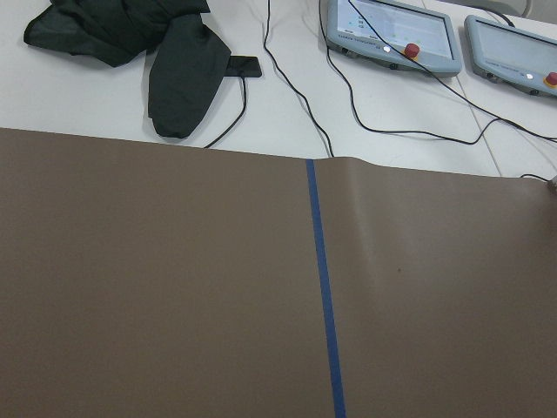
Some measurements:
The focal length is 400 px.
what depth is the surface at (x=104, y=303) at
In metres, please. Approximately 0.368 m.
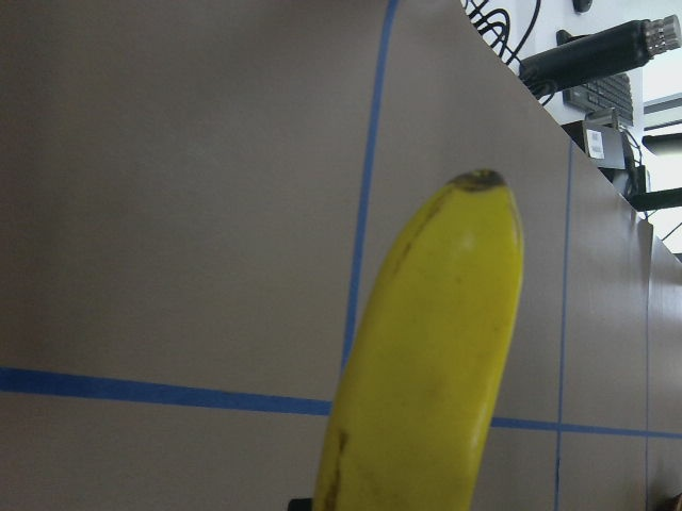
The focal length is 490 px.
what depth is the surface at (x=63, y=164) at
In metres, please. Approximately 0.232 m.
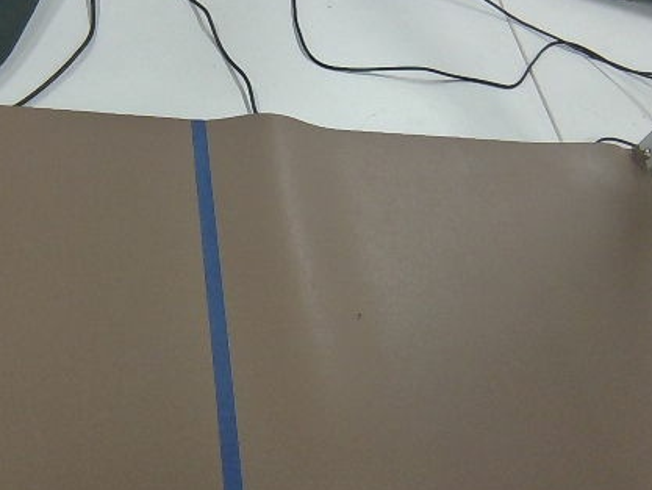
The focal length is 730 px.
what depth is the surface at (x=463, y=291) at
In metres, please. Approximately 0.489 m.
